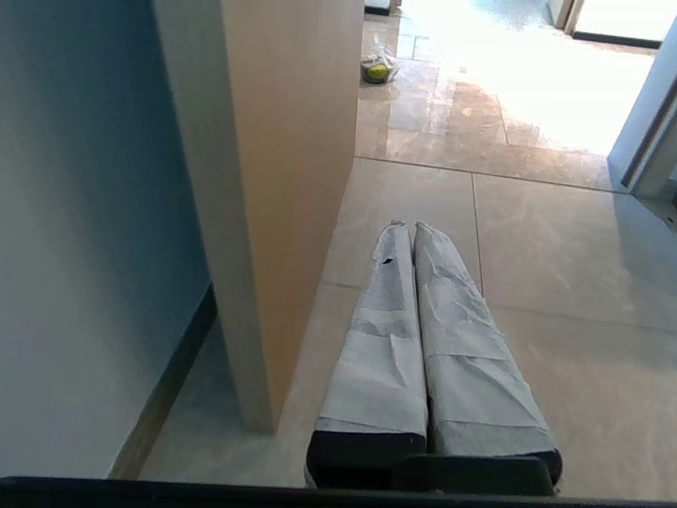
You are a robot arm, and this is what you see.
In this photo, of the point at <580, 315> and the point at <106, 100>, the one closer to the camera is the point at <106, 100>.
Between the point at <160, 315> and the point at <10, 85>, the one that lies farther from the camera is the point at <160, 315>.
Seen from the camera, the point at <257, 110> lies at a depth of 18.6 inches.
